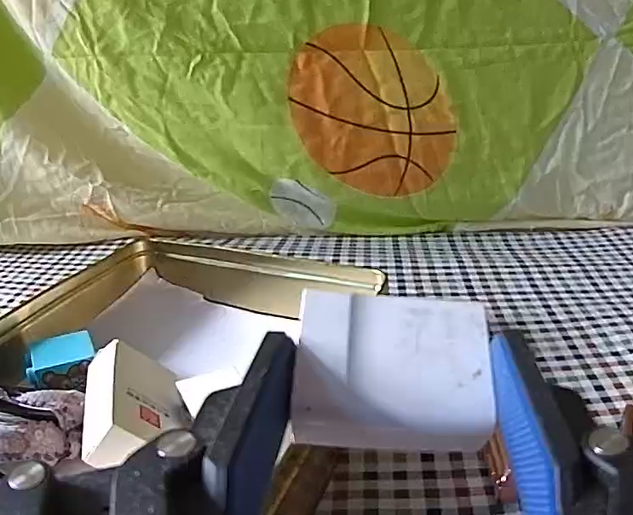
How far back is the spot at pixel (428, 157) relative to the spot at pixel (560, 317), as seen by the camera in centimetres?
11.0 centimeters
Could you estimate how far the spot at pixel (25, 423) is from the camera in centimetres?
20.4 centimeters
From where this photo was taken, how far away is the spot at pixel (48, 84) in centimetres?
44.9 centimeters
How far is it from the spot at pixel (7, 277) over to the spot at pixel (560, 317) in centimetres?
49.0 centimeters
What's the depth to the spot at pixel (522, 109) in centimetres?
44.8 centimeters
